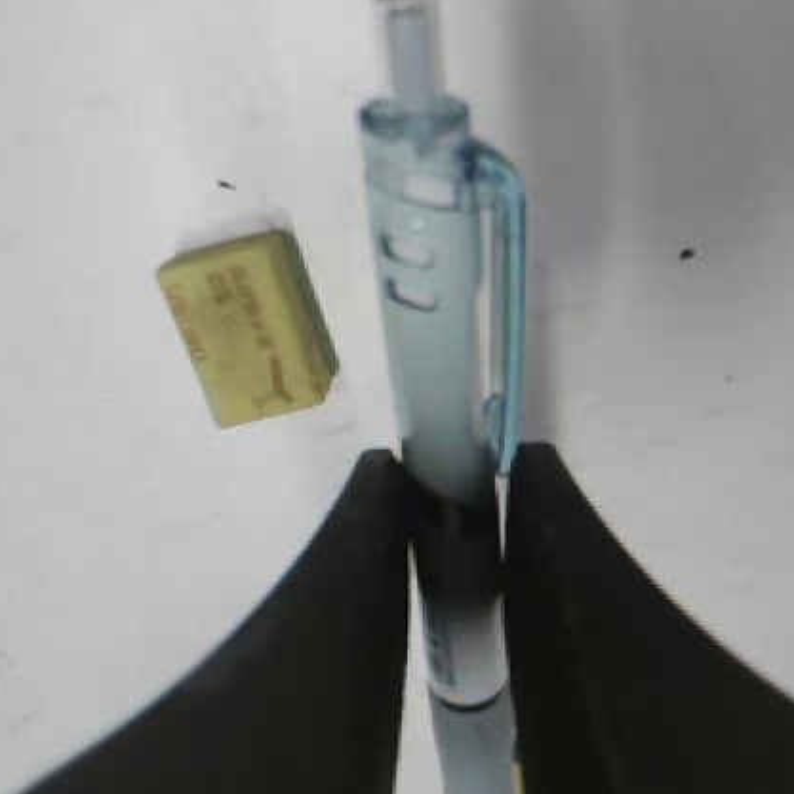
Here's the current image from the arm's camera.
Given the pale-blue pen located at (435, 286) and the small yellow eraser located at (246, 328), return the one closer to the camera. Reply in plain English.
I'd say the pale-blue pen.

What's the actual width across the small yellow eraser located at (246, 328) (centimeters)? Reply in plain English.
I'd put it at 2.6 cm.

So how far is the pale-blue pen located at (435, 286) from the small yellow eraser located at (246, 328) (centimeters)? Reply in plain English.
The distance is about 8.0 cm.

